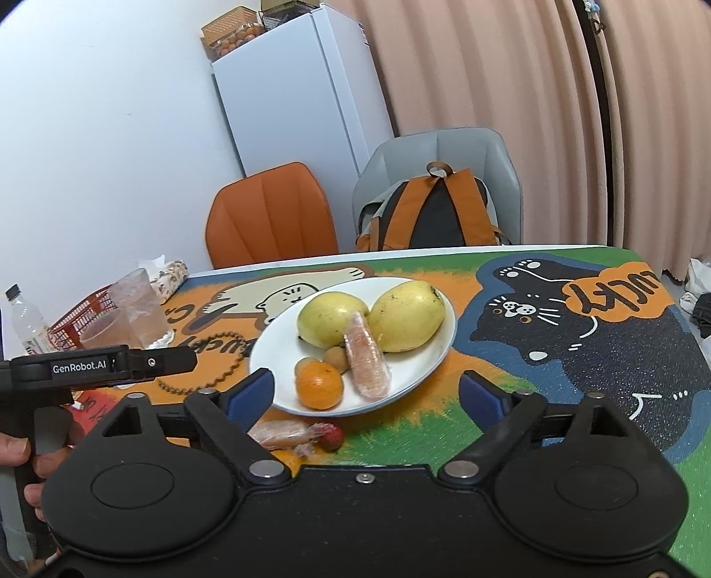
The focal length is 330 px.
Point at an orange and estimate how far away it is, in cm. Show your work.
Position in the image: (319, 384)
Edge pixels: (295, 385), (343, 385)
Span in the image = 343 − 295 = 48 px
Physical span ≈ 4.1 cm
Distance = focal length × physical span ÷ span in the image = 330 × 4.1 ÷ 48 = 28.2 cm
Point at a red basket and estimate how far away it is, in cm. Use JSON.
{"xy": [97, 307], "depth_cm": 61.0}
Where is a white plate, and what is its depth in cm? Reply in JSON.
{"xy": [277, 350], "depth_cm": 34.7}
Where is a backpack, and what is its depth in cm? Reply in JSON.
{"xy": [433, 211], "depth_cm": 74.8}
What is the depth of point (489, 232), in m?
0.68
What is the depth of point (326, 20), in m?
0.84
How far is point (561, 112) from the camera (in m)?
1.10
